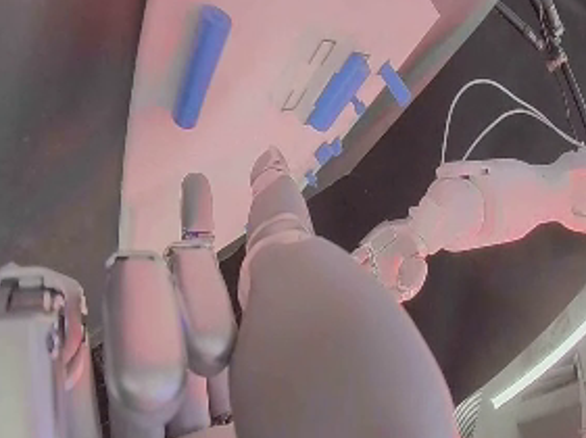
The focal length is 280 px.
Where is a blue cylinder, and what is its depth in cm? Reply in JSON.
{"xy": [213, 26], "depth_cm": 9.8}
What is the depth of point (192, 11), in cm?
9.9
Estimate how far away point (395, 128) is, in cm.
73.8
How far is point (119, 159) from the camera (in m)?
0.15
